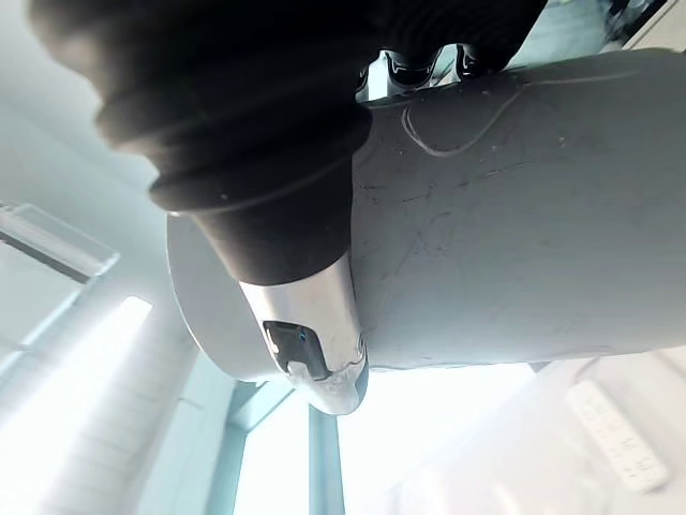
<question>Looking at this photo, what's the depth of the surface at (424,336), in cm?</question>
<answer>8.7cm</answer>
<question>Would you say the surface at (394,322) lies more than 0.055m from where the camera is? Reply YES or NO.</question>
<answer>YES</answer>
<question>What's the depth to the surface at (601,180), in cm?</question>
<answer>7.0cm</answer>
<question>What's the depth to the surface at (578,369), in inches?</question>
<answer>32.9in</answer>
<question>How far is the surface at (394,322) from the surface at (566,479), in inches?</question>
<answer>36.5in</answer>
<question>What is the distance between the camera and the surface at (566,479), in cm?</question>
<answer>71.9cm</answer>
